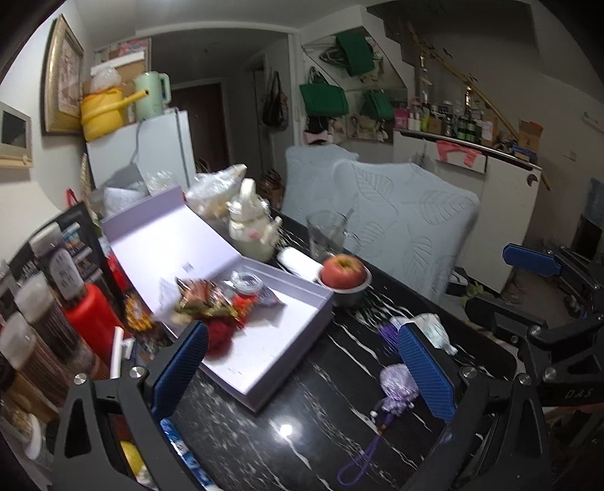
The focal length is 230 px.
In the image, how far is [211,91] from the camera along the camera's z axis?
290.8 centimetres

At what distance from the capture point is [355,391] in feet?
0.92

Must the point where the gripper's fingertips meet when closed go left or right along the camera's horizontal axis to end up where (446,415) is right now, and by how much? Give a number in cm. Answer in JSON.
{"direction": "right", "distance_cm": 5.2}

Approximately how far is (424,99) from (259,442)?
229.0 centimetres

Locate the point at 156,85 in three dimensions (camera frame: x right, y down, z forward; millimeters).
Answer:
(-670, -791, 697)

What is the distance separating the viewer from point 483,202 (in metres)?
1.15

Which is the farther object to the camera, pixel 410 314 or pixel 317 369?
pixel 410 314

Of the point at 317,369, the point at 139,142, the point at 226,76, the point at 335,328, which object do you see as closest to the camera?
the point at 317,369

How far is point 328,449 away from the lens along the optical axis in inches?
8.24

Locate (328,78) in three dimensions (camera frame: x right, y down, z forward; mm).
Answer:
(275, -1727, 1768)

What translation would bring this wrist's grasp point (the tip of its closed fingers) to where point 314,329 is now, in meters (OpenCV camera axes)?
(0.021, 0.082, 0.220)

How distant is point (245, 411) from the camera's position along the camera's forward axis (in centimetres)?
26.0

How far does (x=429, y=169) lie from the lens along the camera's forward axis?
1400 millimetres

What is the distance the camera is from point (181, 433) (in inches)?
8.54

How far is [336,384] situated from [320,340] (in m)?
0.09

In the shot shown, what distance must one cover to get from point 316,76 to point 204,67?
5.755ft

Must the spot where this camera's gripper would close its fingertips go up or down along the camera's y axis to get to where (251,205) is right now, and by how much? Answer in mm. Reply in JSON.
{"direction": "up", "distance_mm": 142}

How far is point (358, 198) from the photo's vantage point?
0.65 meters

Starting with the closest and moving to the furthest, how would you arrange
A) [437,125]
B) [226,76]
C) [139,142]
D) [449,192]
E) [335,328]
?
[335,328], [449,192], [139,142], [437,125], [226,76]

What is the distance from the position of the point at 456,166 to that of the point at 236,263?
4.970 feet

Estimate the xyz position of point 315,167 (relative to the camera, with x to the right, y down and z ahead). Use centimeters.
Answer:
(6.7, -38.7, 97.5)

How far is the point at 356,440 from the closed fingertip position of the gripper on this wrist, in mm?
226

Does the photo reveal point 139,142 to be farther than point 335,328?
Yes

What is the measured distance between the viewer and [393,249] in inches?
23.11

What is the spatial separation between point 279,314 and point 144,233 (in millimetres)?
347

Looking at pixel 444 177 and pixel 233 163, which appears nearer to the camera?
pixel 444 177

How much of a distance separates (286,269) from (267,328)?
0.586 ft
